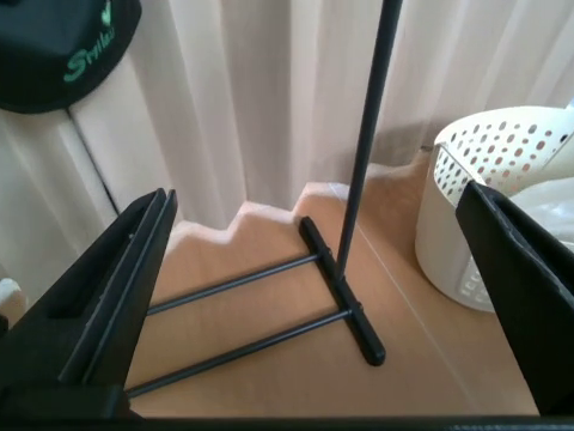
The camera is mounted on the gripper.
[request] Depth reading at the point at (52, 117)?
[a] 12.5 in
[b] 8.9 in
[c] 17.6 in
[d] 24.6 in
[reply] [d] 24.6 in
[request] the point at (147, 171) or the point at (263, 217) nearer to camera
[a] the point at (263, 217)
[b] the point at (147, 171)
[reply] [b] the point at (147, 171)
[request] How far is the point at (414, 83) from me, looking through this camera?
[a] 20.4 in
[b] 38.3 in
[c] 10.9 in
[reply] [b] 38.3 in
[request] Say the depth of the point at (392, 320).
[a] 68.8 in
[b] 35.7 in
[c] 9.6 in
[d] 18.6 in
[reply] [b] 35.7 in
